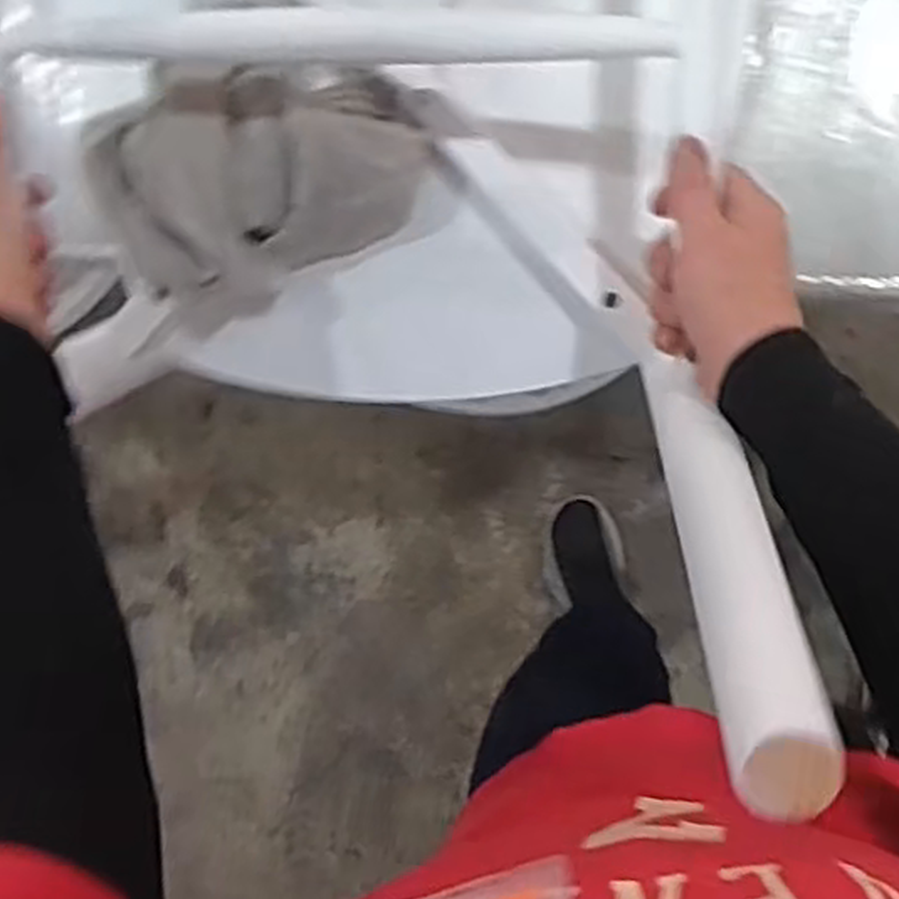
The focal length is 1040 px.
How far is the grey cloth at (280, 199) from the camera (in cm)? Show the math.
Endpoints: (120, 251), (390, 98)
Physical span ~ 17.9 cm
Span in pixels = sqrt((390 - 120)**2 + (251 - 98)**2) = 310 px
Distance = focal length * physical span / span in pixels = 1040 * 17.9 / 310 = 60.1 cm
